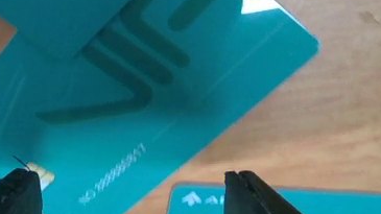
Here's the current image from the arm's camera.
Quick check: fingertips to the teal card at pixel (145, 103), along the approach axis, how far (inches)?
0.4 in
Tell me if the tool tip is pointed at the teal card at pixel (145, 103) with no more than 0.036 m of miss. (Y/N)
Y
